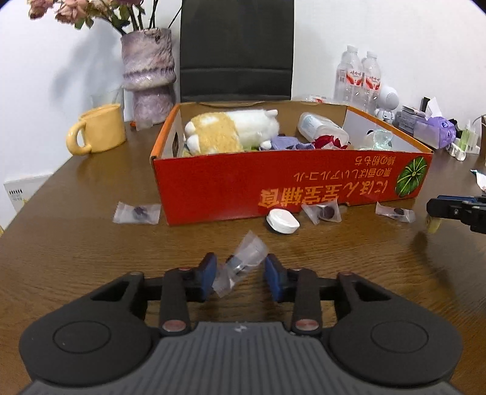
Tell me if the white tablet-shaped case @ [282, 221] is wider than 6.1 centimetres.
No
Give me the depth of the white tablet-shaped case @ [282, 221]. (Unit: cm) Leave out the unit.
19.6
